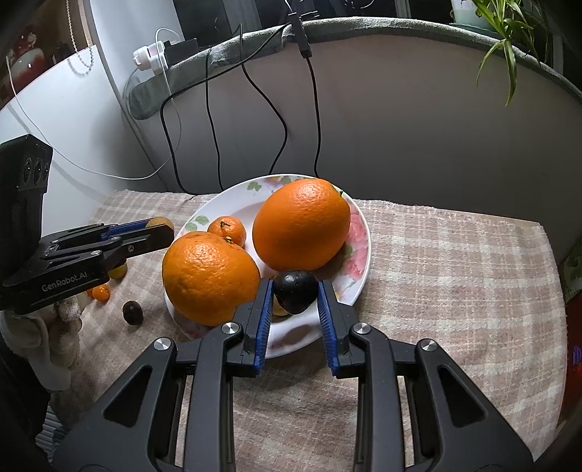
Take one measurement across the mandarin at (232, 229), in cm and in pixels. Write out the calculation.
True span ≈ 3.4 cm
Edges: (213, 220), (246, 236)
Apparent span = √((246 − 213)² + (236 − 220)²) = 37 px
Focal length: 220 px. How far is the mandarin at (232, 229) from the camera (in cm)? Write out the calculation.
Depth = focal length × true span ÷ apparent span = 220 × 3.4 ÷ 37 = 20.2 cm
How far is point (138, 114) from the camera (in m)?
0.380
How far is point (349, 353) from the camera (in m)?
0.068
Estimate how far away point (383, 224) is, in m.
0.203
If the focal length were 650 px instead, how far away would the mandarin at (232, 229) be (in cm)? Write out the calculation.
Depth = focal length × true span ÷ apparent span = 650 × 3.4 ÷ 37 = 59.7 cm
